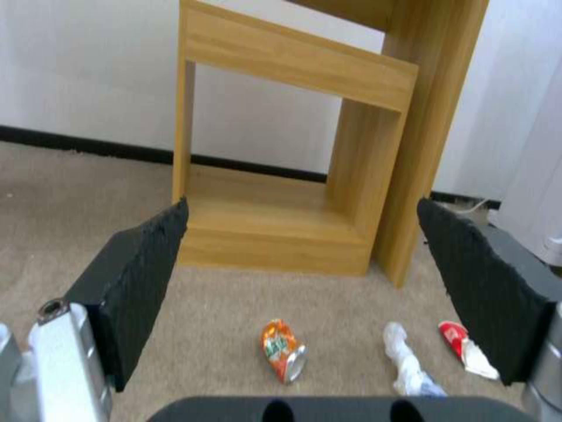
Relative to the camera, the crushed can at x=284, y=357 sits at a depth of 21.8 in.
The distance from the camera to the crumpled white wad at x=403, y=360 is 23.0 in.
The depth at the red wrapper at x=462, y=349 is 26.6 in.
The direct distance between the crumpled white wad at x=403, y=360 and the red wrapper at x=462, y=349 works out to 7.9 in.
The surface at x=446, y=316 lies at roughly 32.2 in from the camera.
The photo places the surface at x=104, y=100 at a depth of 43.9 in.
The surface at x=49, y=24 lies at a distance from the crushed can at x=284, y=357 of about 46.6 in.
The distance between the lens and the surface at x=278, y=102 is 49.3 in.
